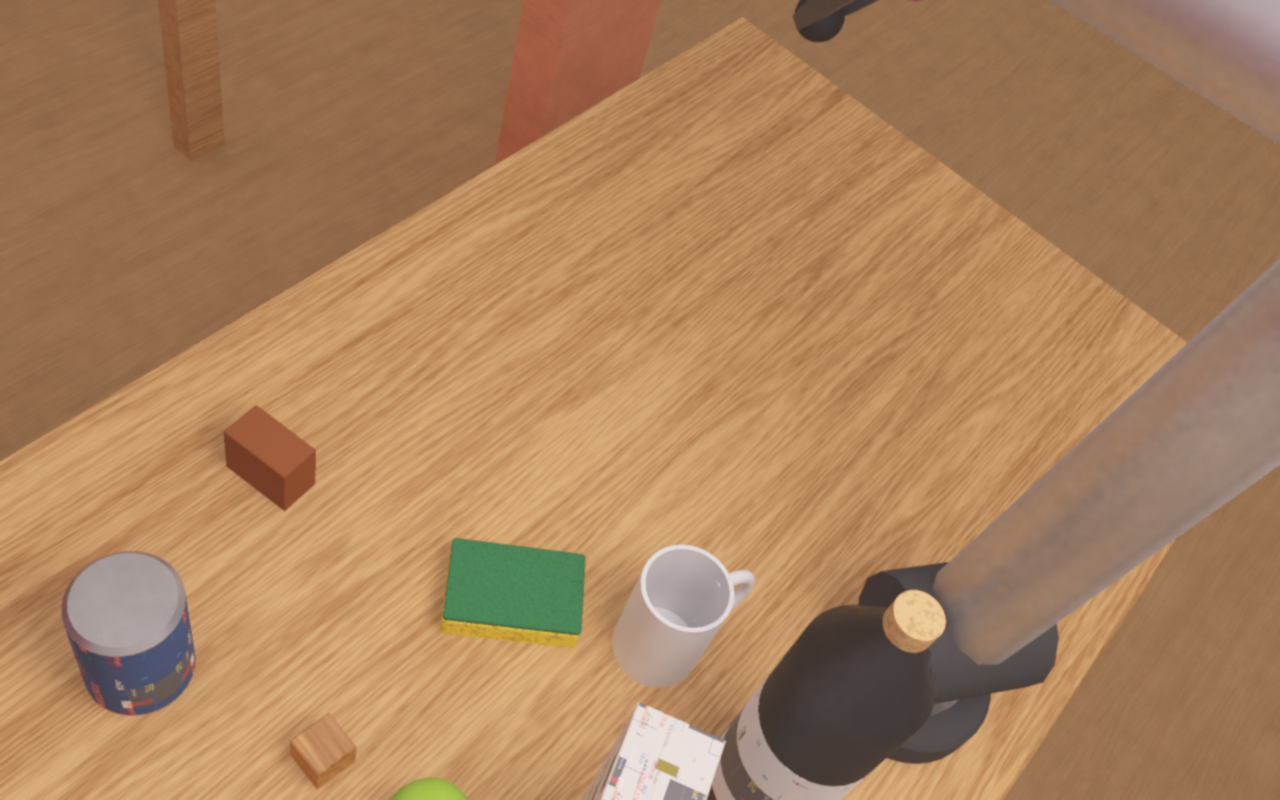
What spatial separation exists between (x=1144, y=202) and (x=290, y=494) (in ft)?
7.962

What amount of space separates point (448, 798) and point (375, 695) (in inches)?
4.64

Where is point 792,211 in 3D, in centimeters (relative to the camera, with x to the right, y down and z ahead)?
(16.0, -19.8, 129.7)

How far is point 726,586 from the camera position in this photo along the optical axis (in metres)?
0.907

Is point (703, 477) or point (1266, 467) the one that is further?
point (703, 477)

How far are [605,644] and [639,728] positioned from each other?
9.79 inches

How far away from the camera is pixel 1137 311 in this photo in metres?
1.328

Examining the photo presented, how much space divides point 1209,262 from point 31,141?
244.1cm

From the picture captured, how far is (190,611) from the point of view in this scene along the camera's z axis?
90.7cm

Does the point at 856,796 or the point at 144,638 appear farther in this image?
the point at 856,796

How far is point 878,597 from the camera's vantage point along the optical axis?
911 mm

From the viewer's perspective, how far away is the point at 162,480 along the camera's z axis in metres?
0.961

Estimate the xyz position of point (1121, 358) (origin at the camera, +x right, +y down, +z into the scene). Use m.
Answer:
(0.500, -0.043, 1.281)

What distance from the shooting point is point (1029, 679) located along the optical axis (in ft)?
2.946

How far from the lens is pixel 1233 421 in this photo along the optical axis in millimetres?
607

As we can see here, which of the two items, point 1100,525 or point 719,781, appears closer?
point 1100,525

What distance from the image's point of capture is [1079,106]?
9.853ft
